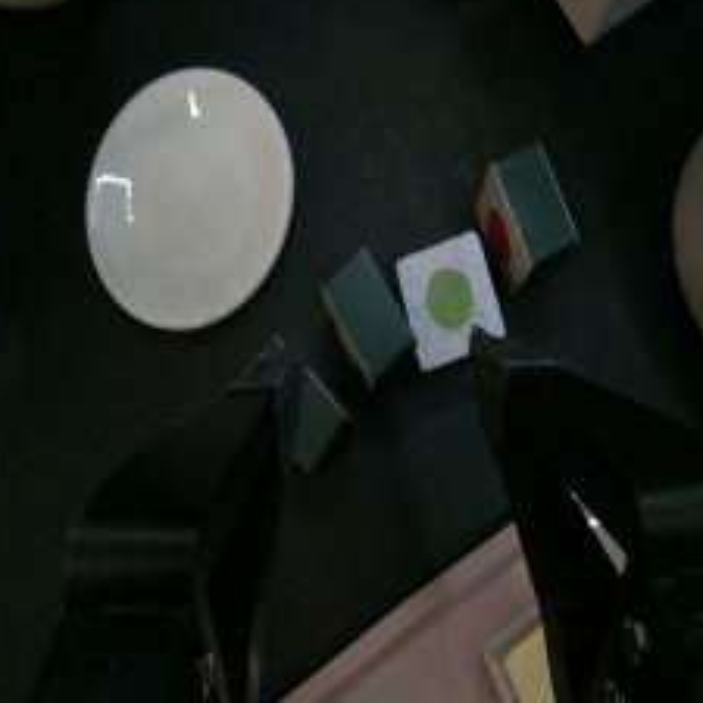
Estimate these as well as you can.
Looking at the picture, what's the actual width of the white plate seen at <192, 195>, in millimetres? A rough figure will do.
96 mm
